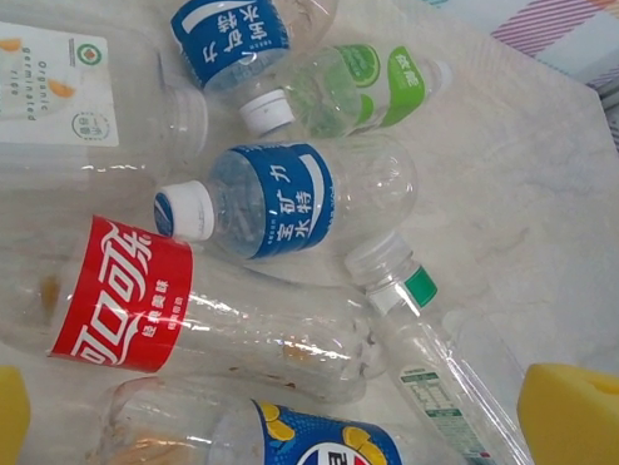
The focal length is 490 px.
### If this camera image were flipped horizontally once, which side of the red-label bottle near (x=127, y=305) would the green bottle near (x=364, y=85) be on: right or left? Return JSON.
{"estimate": "left"}

### Held up as a printed transparency and seen from its printed side, which side of the white-label bottle near (x=1, y=79) would the green bottle near (x=364, y=85) be on, right or left? Return JSON.
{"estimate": "right"}

### To line up the gripper with the white-label bottle near (x=1, y=79), which way, right or left, should the white-label bottle near (x=1, y=79) be moved in the camera's view? Return JSON.
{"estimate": "right"}

### If you crop this photo a little at a time from the top edge, which of the blue-label bottle near (x=276, y=198) or the red-label bottle near (x=127, y=305) gets cut off first? Return JSON.
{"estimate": "the blue-label bottle"}

### If the items were numbered upward starting from the bottom of the picture, which of the blue-label bottle near (x=276, y=198) or the white-label bottle near (x=1, y=79) gets the larger number? Return JSON.
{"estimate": "the white-label bottle"}

### If I put my fingers on the left side of the red-label bottle near (x=127, y=305), from the camera's view, are they between the red-label bottle near (x=127, y=305) and the blue-label bottle near (x=276, y=198)? Return JSON.
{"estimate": "no"}

